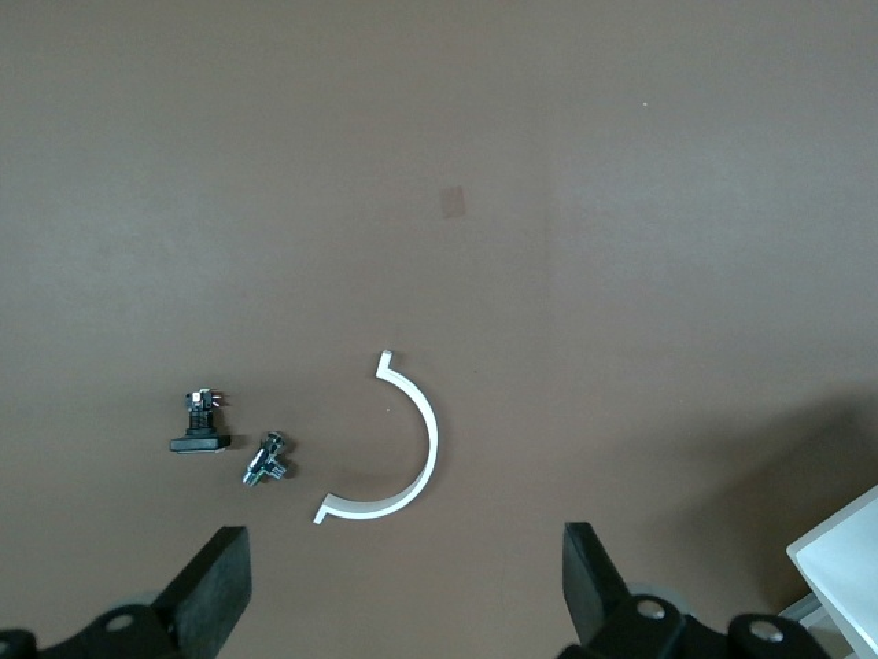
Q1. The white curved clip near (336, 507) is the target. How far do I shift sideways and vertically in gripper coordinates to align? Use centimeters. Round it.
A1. 10 cm to the left, 15 cm down

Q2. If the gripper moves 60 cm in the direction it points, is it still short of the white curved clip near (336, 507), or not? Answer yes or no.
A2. no

